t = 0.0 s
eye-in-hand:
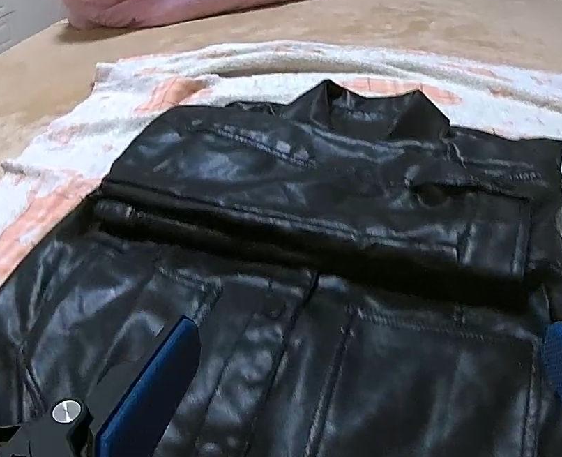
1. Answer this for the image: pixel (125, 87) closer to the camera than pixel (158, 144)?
no
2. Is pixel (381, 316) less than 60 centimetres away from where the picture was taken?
yes
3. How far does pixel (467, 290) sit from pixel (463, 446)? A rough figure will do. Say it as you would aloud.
eleven centimetres
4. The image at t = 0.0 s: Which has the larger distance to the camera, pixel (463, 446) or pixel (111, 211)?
pixel (111, 211)
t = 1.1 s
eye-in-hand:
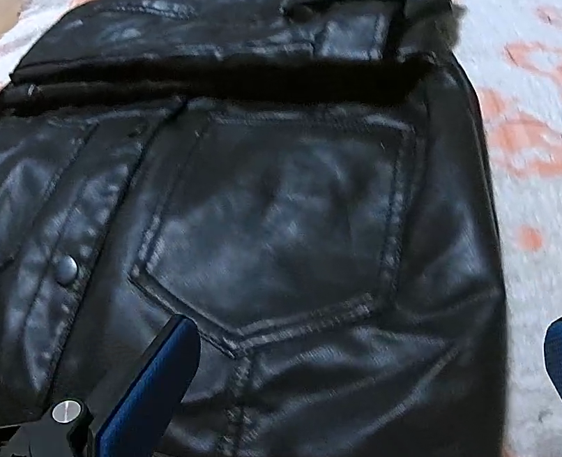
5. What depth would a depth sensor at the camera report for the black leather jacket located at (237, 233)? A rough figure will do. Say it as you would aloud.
twenty-two centimetres
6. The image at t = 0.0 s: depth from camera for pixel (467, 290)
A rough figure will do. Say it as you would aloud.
twenty-eight centimetres
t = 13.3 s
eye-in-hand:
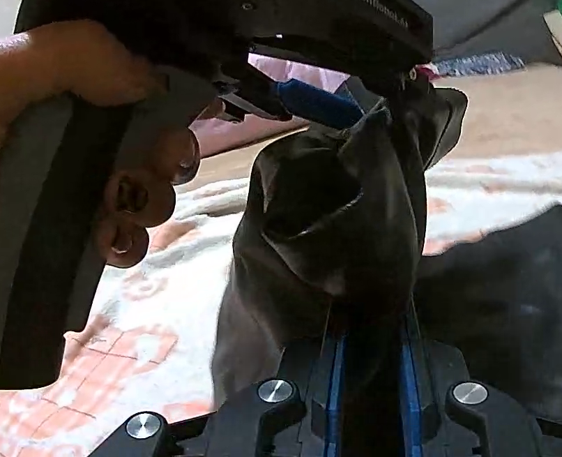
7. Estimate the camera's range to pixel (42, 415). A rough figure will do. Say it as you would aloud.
thirty-three centimetres
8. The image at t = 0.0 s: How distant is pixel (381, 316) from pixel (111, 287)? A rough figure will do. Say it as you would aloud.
twenty centimetres
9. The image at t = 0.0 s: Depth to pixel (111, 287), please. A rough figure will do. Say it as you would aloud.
thirty-one centimetres
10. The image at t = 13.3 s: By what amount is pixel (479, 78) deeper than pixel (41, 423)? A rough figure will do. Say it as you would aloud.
one hundred fourteen centimetres
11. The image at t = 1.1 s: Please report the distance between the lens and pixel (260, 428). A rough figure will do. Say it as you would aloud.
seventeen centimetres
